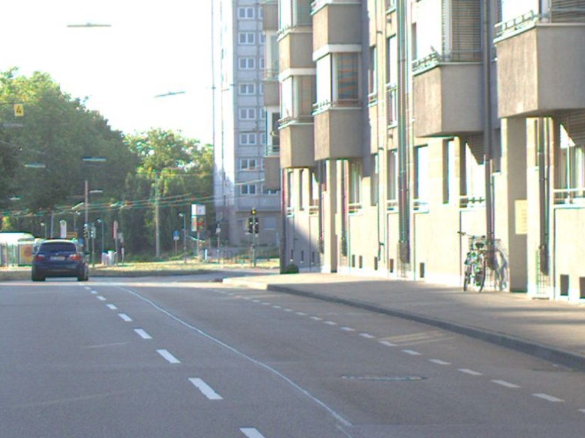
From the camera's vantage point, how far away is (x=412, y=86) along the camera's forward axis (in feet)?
207

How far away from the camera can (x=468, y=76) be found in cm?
4928

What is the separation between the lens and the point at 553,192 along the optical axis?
1773 inches

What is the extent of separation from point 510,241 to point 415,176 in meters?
15.0

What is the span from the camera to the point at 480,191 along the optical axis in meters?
52.8

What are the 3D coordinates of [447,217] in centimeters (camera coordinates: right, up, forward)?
(338, 3, 5748)

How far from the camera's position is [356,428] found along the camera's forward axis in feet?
65.1

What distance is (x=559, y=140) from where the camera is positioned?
44.6 metres

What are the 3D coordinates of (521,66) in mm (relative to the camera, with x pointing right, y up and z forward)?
(3720, 2469, 42846)

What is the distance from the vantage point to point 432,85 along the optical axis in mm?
59380

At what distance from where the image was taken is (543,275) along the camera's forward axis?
47.2m

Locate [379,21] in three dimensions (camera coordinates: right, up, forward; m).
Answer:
(2.24, 5.08, 68.11)

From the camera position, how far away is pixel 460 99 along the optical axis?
49.6 metres

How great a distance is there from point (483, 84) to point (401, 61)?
15.4 m
